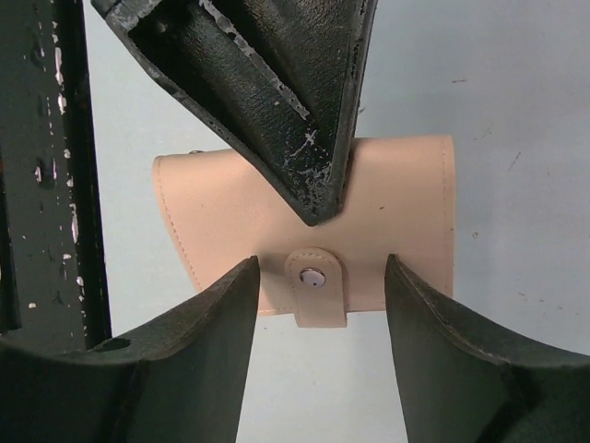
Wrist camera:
which one is more distant the spot at (266, 148) or the spot at (269, 246) Answer: the spot at (269, 246)
What distance separates the spot at (424, 317) from the camera? Answer: 9.2 cm
What's farther from the viewpoint: the spot at (442, 277) or the spot at (75, 43)? Answer: the spot at (75, 43)
Compute the norm of the vector from the spot at (424, 317) to the spot at (75, 43). Answer: 26.5 cm
i need the depth for the spot at (304, 224) Answer: 14.1 cm
For this image, determine the depth of the spot at (394, 221). Answer: 13.4 cm
